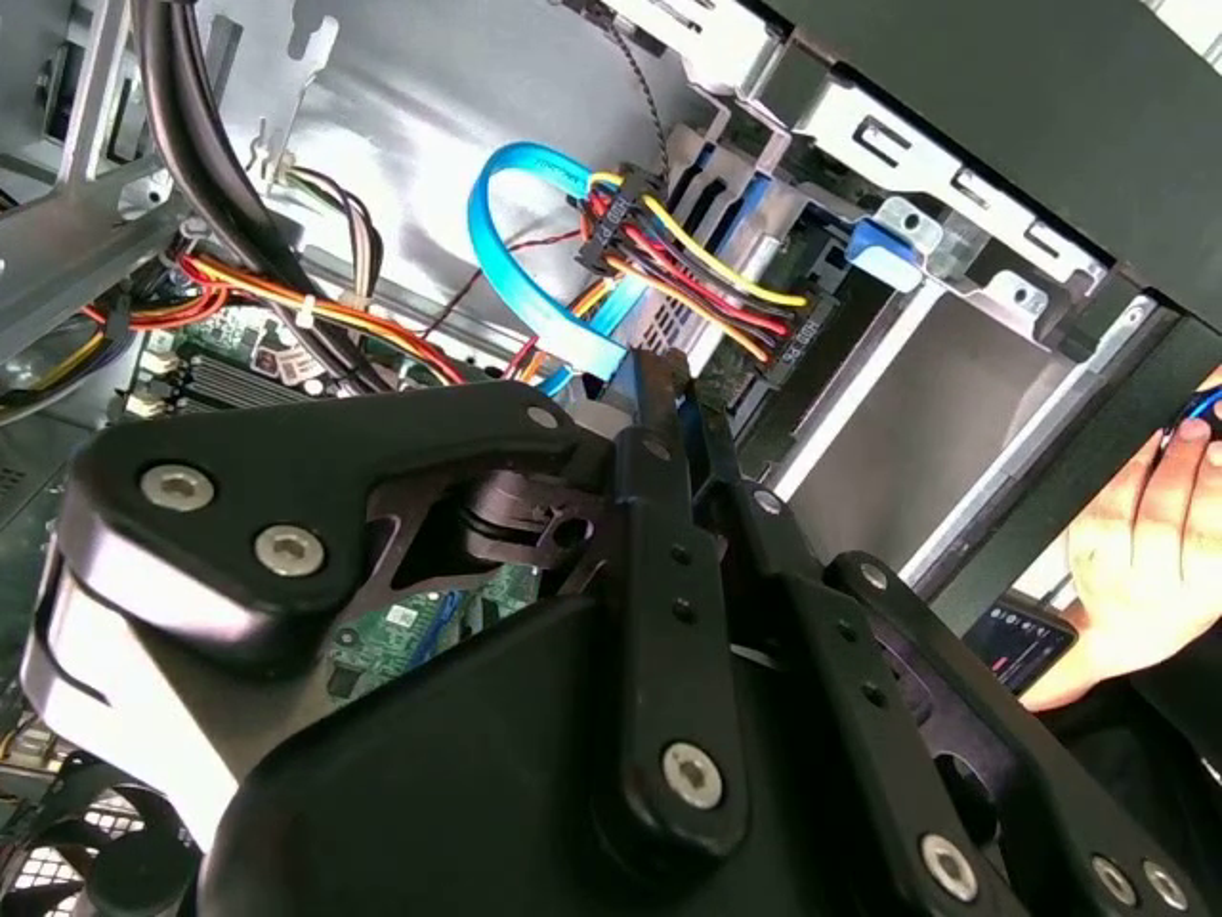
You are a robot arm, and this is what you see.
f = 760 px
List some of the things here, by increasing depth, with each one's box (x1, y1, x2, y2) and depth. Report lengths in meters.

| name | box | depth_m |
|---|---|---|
| black cable bundle | [134, 0, 388, 394] | 0.165 |
| multicolored power wire bundle | [179, 256, 464, 384] | 0.215 |
| green circuit board | [178, 306, 269, 363] | 0.300 |
| black cooling fan | [0, 753, 200, 917] | 0.318 |
| blue flat SATA cable | [409, 592, 464, 671] | 0.378 |
| green circuit board | [328, 565, 538, 703] | 0.391 |
| black smartphone | [964, 592, 1077, 695] | 0.469 |

